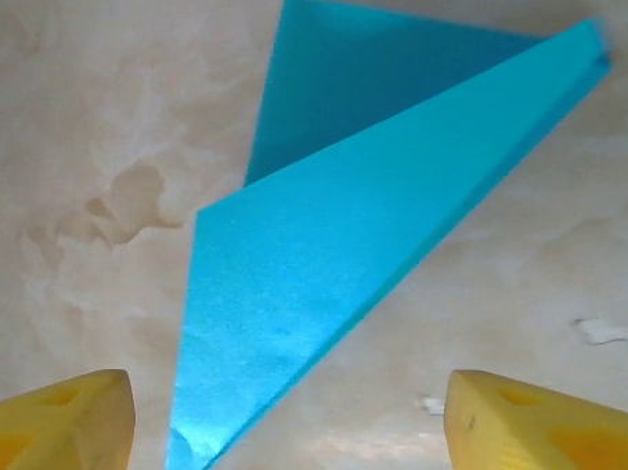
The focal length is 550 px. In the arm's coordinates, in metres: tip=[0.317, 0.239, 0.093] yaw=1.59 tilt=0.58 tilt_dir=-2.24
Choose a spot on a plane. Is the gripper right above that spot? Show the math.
Plane: at (356, 227)
Going straight down, the gripper lands at: (409, 285)
Gap right in the picture: about -0.005 m
Gap up in the picture: about 0.022 m
Picture right, in the arm's axes = (cos(yaw), sin(yaw)) = (cos(1.59), sin(1.59)) = (-0.019, 1.000)
Picture up, in the arm's axes = (-sin(yaw), cos(yaw)) = (-1.000, -0.019)
Move = gap right * picture right + gap up * picture up = -0.005 * (-0.019, 1.000) + 0.022 * (-1.000, -0.019) = (-0.022, -0.005) m
Goal = tip + move = (0.317, 0.239) + (-0.022, -0.005) = (0.295, 0.234) m
Distance to move = sqrt((-0.022)^2 + (-0.005)^2) = 0.023 m
Lined up (within 0.02 m)? 0.023 >= 0.02, so no
